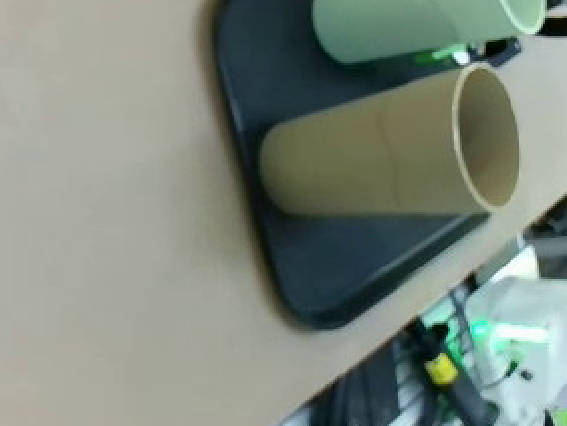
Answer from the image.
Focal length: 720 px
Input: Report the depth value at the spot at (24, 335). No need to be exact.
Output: About 36 centimeters from the camera.
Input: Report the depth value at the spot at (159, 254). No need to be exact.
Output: About 42 centimeters from the camera.
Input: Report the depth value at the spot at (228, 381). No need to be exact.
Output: About 46 centimeters from the camera.
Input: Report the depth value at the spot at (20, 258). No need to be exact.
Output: About 36 centimeters from the camera.
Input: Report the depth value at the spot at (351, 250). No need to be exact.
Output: About 55 centimeters from the camera.
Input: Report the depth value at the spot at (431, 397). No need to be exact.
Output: About 88 centimeters from the camera.
